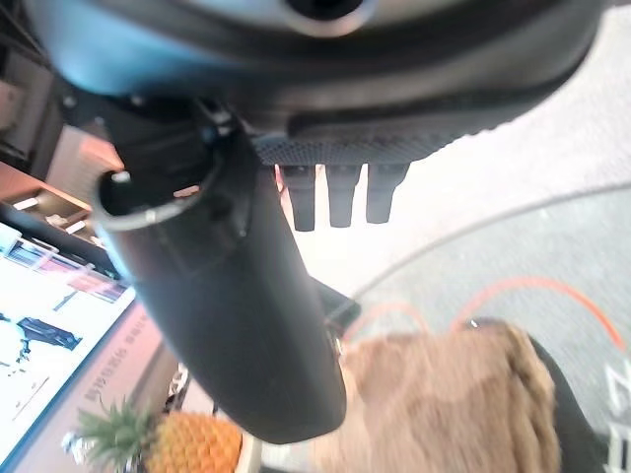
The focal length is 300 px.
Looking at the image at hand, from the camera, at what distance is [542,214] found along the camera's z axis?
0.209m

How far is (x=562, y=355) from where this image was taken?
0.159m

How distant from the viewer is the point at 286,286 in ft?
0.221

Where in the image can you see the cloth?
[444,395]

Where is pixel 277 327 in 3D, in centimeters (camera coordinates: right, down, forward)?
(-0.9, 1.9, 6.8)

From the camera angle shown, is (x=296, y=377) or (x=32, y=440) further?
(x=32, y=440)

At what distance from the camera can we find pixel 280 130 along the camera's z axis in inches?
2.27

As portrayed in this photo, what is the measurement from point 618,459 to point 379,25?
0.185m

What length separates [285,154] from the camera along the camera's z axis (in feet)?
0.231

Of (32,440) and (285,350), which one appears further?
(32,440)

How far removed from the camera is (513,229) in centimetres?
22.7

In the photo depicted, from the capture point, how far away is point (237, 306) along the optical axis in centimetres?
6.2

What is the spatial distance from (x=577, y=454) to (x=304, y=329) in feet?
0.507

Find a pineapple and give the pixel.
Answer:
[159, 444]

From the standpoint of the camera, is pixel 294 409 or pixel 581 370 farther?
pixel 581 370

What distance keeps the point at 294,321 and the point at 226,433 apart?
1.418 ft

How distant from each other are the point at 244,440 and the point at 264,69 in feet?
1.532

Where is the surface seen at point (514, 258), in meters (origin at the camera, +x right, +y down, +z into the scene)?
(0.144, 0.010, 0.215)

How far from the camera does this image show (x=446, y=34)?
4.3cm
